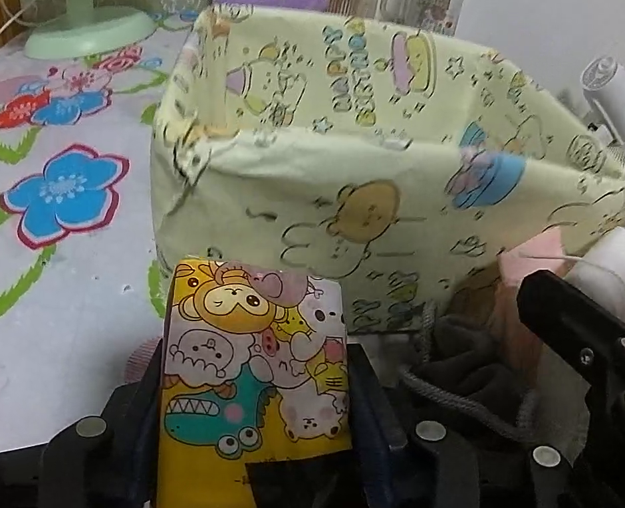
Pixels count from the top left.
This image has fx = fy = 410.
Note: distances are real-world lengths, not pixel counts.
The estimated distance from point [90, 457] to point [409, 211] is 4.2 inches.
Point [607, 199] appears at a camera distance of 5.3 inches.
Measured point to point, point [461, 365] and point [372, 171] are 2.6 inches apart.
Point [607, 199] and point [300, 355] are 5.3 inches apart.
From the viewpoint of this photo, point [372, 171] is 4.3 inches away.
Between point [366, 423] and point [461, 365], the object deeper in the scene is point [461, 365].
